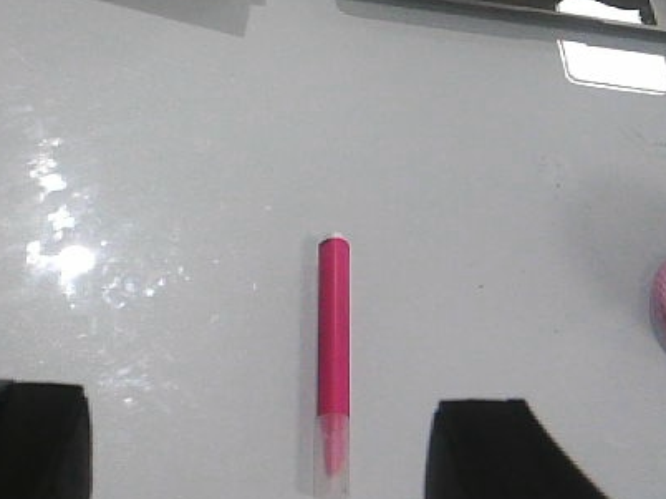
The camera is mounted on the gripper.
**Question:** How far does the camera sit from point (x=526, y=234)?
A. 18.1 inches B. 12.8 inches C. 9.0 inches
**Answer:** A

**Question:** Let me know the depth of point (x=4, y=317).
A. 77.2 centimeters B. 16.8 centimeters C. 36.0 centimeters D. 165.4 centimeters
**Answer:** C

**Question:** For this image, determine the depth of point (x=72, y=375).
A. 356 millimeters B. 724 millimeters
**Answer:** A

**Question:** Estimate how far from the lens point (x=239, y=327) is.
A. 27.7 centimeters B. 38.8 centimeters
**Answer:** B

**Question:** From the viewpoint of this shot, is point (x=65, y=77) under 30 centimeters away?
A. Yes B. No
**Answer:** B

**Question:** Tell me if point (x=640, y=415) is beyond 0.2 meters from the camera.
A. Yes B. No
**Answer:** A

